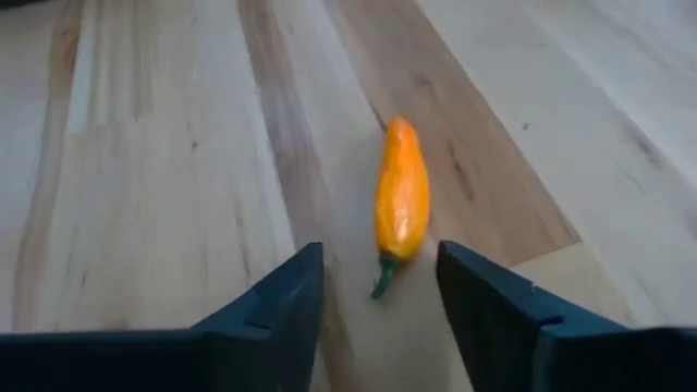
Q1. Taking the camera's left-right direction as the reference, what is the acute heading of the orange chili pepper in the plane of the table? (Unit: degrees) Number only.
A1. 84

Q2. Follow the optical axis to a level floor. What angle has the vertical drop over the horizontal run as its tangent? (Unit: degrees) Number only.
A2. 60

